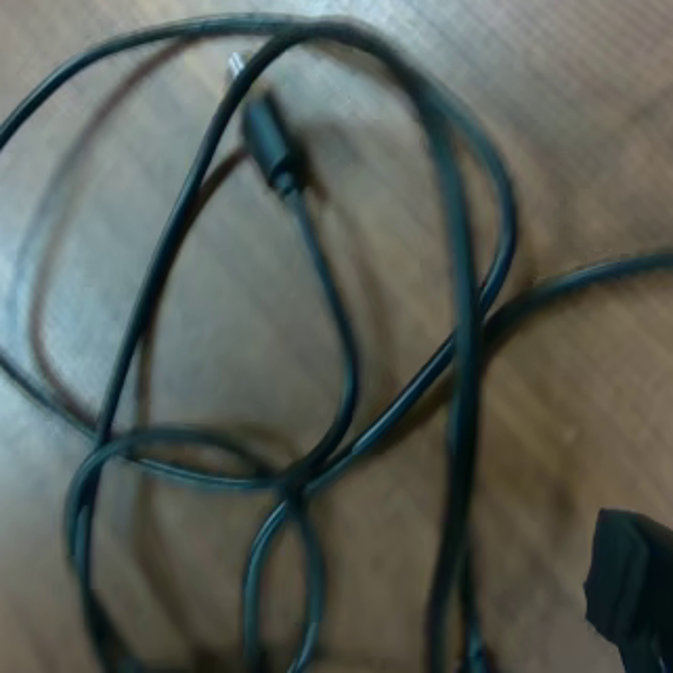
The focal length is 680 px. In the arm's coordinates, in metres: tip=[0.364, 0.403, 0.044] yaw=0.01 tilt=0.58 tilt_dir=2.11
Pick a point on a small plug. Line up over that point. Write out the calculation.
Small plug: pixel (273, 147)
Spot straight below the gripper: (356, 473)
Offset right in the image ≈ -0.016 m
Offset up in the image ≈ 0.070 m
Image right, in the arm's axes = (cos(yaw), sin(yaw)) = (cos(0.01), sin(0.01)) = (1.000, 0.010)
Image up, in the arm's axes = (-sin(yaw), cos(yaw)) = (-0.010, 1.000)
Move = offset right × image right + offset up × image up = -0.016 × (1.000, 0.010) + 0.070 × (-0.010, 1.000) = (-0.017, 0.070) m
Goal = tip + move = (0.364, 0.403) + (-0.017, 0.070) = (0.347, 0.473) m
Distance to move = √((-0.017)² + 0.070²) = 0.072 m
Lined up before moving (within 0.02 m)? 0.072 ≥ 0.02, so no
